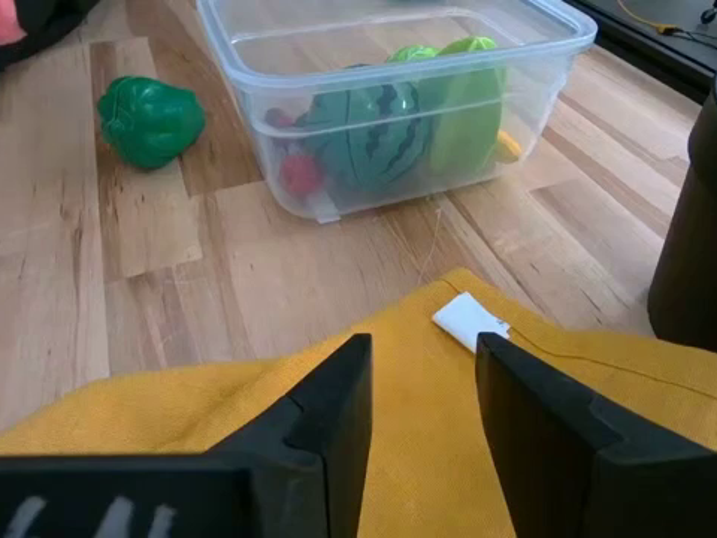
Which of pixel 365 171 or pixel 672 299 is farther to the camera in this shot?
pixel 365 171

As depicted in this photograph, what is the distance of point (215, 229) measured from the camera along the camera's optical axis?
0.817ft

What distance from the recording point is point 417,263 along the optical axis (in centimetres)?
23.5

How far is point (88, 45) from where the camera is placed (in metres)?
0.396

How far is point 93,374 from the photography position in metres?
0.191

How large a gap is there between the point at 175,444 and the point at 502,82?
0.652 feet

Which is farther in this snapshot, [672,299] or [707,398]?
[672,299]

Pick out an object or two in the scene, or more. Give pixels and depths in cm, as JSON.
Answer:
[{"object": "striped melon", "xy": [375, 127], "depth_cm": 21.7}]

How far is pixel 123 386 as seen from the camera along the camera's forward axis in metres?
0.157

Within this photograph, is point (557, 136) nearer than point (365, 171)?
No

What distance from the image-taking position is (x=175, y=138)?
0.885 ft

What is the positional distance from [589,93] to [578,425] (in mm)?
367

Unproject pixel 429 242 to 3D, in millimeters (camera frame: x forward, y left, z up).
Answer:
(245, -36, 13)

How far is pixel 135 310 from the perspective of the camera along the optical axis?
213mm

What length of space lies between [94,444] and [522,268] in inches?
7.37

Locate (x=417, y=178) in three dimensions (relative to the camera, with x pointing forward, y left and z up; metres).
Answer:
(0.252, -0.031, 0.046)

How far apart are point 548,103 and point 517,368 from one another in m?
0.205

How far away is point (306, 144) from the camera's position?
215 millimetres
